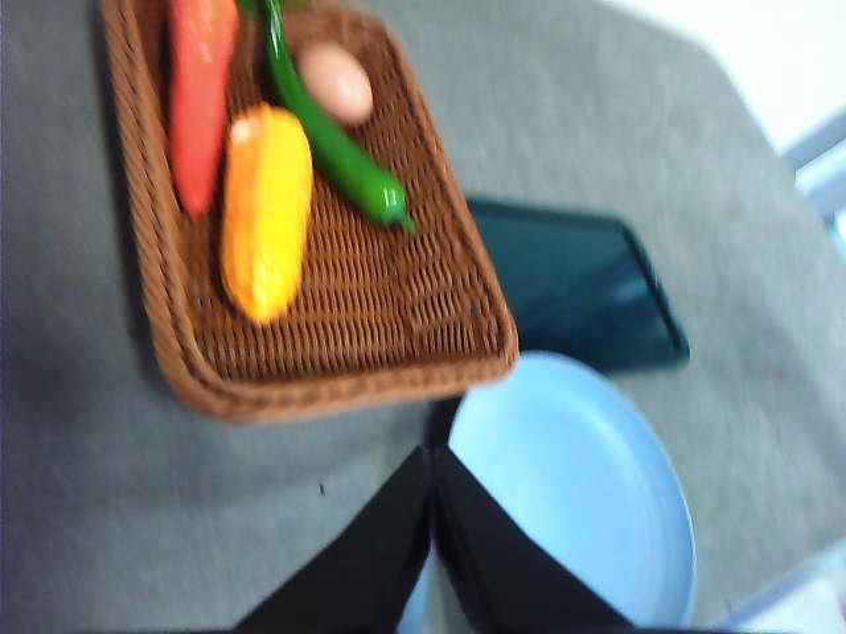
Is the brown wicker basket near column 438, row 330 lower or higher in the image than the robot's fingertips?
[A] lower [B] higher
B
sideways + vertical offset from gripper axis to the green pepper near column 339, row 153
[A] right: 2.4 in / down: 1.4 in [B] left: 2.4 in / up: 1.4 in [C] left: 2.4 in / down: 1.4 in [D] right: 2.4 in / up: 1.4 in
B
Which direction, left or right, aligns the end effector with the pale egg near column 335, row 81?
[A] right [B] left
B
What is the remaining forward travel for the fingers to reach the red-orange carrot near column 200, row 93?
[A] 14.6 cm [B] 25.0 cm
B
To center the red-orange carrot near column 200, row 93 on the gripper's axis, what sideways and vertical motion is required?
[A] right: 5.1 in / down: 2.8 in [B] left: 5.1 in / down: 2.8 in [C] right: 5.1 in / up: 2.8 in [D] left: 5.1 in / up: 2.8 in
D
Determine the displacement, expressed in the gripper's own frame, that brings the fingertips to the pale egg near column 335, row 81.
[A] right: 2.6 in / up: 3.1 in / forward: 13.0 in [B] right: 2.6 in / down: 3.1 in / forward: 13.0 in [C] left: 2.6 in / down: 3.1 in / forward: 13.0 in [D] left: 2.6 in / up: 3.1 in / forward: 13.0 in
D
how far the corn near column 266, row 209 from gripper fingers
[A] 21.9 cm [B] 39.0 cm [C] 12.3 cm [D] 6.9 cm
A
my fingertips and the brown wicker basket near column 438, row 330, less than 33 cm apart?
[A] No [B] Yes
B
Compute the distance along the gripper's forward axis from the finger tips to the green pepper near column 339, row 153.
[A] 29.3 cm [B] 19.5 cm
A
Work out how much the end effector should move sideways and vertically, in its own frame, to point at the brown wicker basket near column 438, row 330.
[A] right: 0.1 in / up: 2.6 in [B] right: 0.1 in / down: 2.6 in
B
